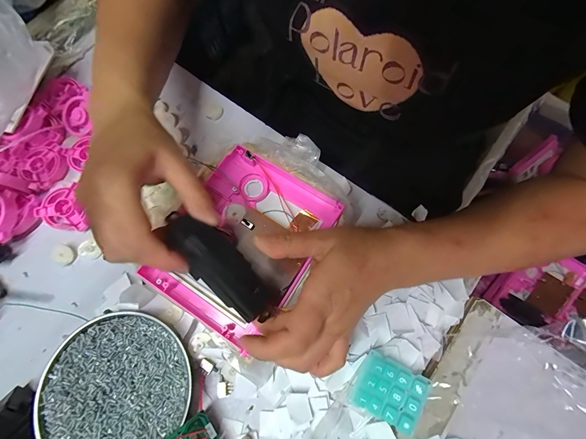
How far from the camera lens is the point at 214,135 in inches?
14.03

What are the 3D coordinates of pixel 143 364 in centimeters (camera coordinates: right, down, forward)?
(-14.5, 14.1, 27.6)

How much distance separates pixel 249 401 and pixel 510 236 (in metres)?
0.273

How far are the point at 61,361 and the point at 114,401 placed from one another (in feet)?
0.200

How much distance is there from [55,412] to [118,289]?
0.370ft

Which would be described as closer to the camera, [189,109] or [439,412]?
[439,412]

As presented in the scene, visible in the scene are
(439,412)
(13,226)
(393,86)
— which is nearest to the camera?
(393,86)

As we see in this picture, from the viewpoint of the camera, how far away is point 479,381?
10.17 inches

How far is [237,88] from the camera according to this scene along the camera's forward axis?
43.87 inches

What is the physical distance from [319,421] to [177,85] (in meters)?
0.409

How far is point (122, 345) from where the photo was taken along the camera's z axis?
0.912ft

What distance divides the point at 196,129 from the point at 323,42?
0.198 metres

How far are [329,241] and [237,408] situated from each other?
0.188 meters

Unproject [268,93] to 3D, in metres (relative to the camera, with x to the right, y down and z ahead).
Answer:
(-0.037, -0.187, 0.421)

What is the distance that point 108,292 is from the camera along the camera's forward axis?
0.993 feet

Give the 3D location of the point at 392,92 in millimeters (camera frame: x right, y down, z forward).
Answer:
(81, -103, 231)

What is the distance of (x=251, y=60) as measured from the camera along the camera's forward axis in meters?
1.084

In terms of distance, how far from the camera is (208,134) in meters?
0.358

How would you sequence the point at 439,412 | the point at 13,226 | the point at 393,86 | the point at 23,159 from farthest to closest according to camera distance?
the point at 23,159 > the point at 13,226 > the point at 439,412 > the point at 393,86

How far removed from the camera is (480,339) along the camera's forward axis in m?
0.270

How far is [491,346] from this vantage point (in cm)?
26.5

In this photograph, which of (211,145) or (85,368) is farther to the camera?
(211,145)

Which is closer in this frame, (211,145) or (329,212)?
(329,212)
